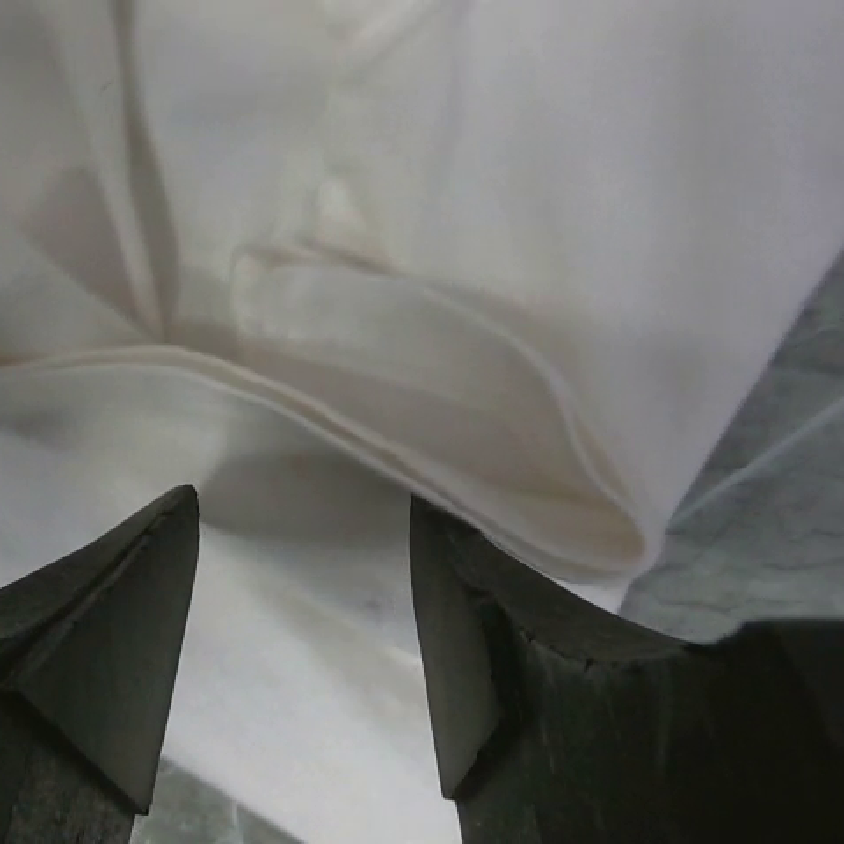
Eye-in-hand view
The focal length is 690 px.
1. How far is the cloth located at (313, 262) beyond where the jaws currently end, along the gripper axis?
3.1 cm
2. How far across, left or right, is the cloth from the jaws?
right by 0.3 cm
